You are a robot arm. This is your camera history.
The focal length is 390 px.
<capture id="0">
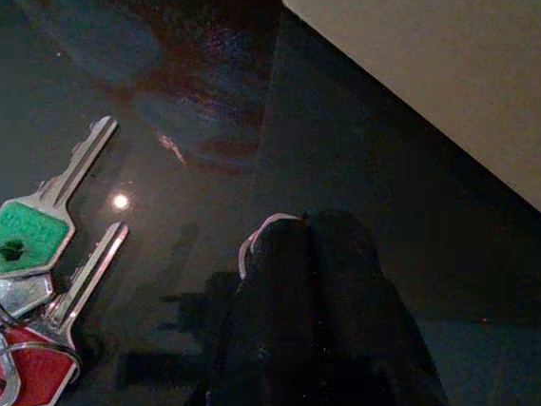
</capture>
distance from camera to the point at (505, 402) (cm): 11.5
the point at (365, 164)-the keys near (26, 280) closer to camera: keys near (26, 280)
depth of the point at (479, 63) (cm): 10.2
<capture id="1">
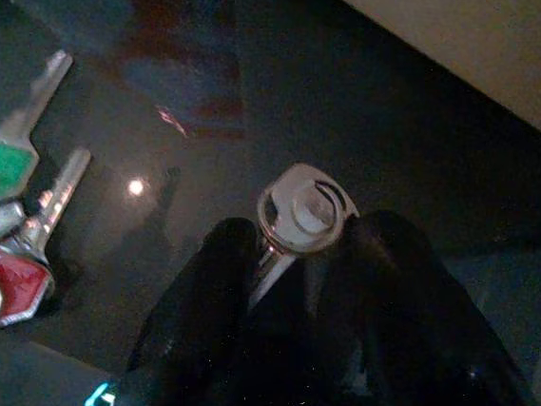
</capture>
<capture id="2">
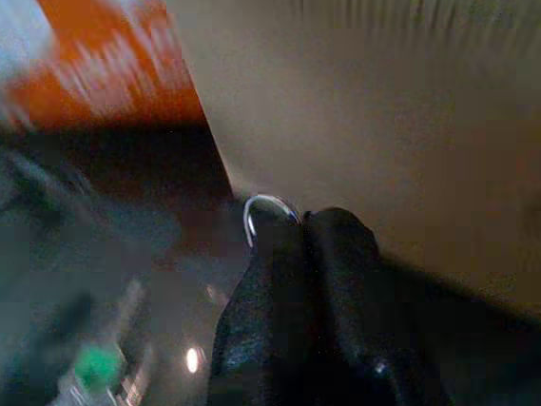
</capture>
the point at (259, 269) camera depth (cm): 6.9
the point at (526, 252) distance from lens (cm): 12.8
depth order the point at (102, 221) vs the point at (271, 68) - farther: point at (102, 221)
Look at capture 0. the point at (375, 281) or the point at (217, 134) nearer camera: point at (375, 281)
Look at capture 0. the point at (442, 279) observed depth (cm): 12.3
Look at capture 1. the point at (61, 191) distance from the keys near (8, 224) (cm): 1.8
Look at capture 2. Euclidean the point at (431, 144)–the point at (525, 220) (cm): 3.8
